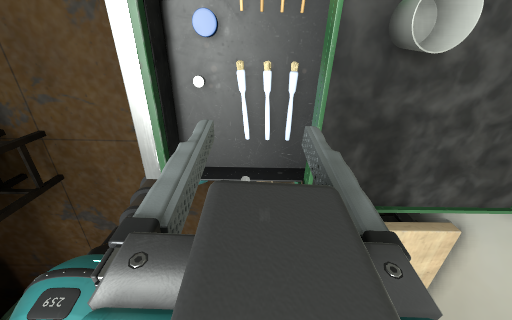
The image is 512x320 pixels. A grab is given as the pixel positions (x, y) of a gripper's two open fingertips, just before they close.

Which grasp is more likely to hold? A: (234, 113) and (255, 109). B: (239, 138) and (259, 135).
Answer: A

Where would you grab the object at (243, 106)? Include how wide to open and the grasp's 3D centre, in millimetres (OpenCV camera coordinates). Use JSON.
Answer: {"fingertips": [[229, 99], [257, 97]], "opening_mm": 58, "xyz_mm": [-26, -130, 455]}

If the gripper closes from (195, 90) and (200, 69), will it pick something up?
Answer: Yes

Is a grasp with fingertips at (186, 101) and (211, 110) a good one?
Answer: No

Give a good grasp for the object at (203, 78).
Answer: [[193, 69], [205, 90]]

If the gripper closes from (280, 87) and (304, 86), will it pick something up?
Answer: Yes

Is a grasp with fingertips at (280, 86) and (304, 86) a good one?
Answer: Yes

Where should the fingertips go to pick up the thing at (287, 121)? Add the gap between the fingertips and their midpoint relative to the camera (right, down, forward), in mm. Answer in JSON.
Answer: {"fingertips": [[280, 98], [301, 98]], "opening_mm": 46, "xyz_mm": [74, -130, 457]}

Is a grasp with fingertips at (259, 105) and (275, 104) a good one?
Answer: Yes

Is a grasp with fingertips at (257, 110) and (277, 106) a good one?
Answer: Yes

